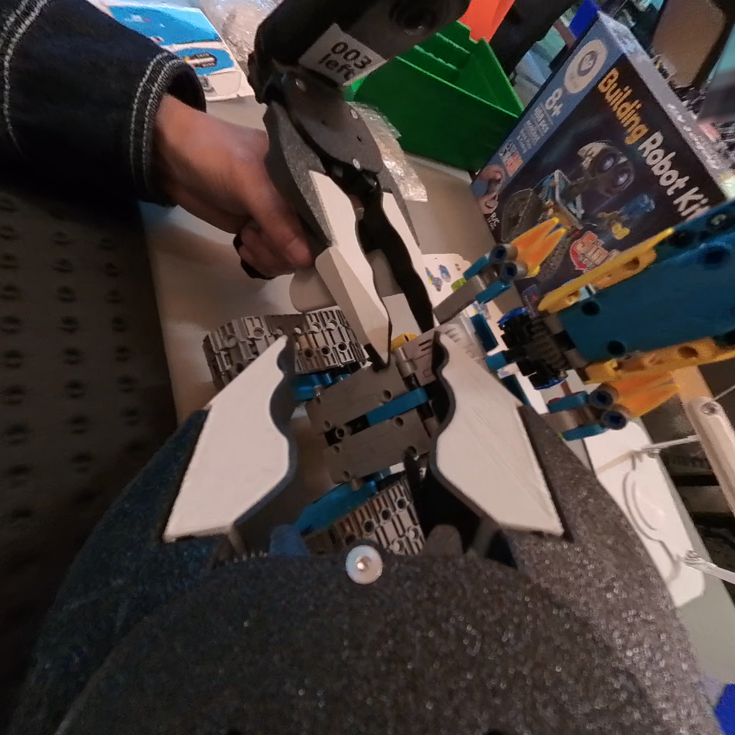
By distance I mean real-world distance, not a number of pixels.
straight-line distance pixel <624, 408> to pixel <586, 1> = 248 cm
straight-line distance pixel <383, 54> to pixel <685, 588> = 64 cm
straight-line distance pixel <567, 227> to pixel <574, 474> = 45 cm
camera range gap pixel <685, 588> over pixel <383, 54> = 23 cm
